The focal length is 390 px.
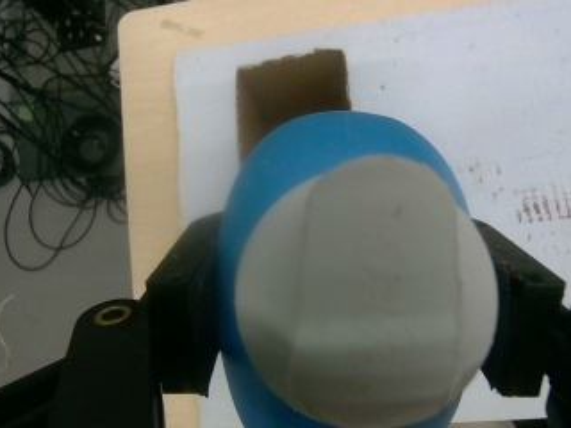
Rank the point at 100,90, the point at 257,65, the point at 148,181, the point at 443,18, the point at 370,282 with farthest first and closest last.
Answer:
the point at 100,90 > the point at 148,181 > the point at 443,18 > the point at 257,65 > the point at 370,282

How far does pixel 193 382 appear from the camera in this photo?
0.250ft

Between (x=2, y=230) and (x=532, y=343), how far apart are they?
5.603 feet

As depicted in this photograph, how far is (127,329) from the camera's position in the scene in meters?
0.07

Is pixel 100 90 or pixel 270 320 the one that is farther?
pixel 100 90

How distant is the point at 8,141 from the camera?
4.570ft

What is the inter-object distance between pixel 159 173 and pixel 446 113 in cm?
38.7

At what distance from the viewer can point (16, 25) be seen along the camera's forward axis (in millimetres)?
1335

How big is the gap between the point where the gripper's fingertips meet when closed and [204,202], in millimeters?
419

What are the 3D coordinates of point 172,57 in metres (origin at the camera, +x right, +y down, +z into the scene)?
(-0.159, -0.221, 0.551)

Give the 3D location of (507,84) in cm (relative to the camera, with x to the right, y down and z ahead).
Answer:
(27.3, -15.9, 46.4)

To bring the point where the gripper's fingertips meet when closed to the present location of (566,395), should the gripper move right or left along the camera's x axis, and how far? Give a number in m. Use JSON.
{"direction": "right", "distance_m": 0.036}

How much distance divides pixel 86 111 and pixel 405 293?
141.0cm

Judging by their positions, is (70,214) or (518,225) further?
(70,214)

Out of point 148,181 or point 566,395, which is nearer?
point 566,395

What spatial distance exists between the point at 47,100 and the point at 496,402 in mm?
1455

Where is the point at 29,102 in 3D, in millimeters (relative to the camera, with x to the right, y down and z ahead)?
(-845, -369, 1299)

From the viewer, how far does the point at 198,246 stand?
0.09m

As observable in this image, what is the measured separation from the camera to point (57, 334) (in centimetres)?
134.8

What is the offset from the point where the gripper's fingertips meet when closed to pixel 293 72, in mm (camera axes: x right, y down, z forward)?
(-5, -141, 250)

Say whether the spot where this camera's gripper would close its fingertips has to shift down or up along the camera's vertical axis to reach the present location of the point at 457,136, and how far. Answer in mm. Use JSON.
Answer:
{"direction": "up", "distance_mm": 103}

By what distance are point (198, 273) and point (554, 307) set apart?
0.225 feet

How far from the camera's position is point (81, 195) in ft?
4.45

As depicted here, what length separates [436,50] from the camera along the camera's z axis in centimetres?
47.9

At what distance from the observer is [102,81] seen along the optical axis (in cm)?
125.8

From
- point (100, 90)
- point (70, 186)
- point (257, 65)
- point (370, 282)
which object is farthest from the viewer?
point (70, 186)

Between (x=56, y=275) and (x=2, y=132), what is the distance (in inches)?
21.42
